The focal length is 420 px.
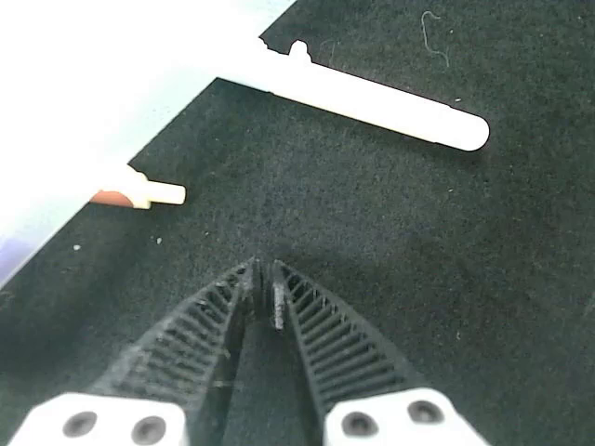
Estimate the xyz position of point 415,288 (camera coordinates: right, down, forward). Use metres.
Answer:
(0.040, 0.023, 0.139)

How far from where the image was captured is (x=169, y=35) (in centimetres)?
13.2

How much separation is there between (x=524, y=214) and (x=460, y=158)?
2.9 centimetres

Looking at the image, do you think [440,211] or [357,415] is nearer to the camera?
[357,415]

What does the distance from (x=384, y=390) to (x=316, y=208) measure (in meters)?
0.067

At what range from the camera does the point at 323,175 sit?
13.9cm

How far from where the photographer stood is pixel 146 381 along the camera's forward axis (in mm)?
84

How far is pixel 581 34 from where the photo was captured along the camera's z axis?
0.496ft

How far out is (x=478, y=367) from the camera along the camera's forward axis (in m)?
0.139

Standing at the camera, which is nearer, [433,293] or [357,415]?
[357,415]

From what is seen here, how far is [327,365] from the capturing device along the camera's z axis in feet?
0.293

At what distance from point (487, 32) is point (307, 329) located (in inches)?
4.79

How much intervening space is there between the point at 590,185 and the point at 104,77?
16.6 cm

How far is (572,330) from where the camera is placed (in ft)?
0.467

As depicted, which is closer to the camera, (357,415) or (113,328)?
(357,415)

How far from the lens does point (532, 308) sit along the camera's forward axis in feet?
0.465

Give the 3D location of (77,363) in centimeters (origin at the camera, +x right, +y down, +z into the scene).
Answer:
(-6.4, 4.4, 12.7)

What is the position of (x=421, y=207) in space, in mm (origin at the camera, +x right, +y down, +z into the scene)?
(43, -3, 141)

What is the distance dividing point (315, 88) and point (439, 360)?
0.096 m

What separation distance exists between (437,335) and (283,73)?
0.097m

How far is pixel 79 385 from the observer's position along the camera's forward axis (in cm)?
12.6
